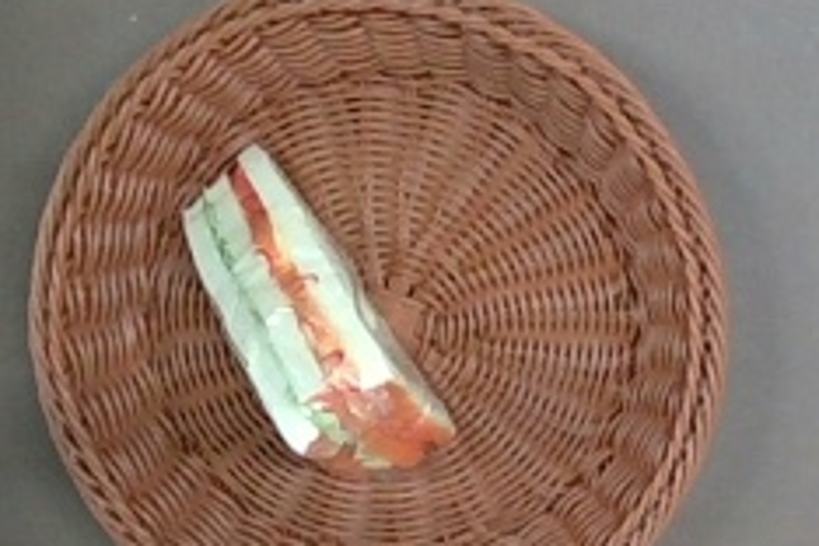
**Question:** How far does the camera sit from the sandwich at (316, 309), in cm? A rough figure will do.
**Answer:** 51 cm

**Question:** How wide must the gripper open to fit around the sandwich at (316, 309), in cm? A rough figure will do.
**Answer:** 5 cm

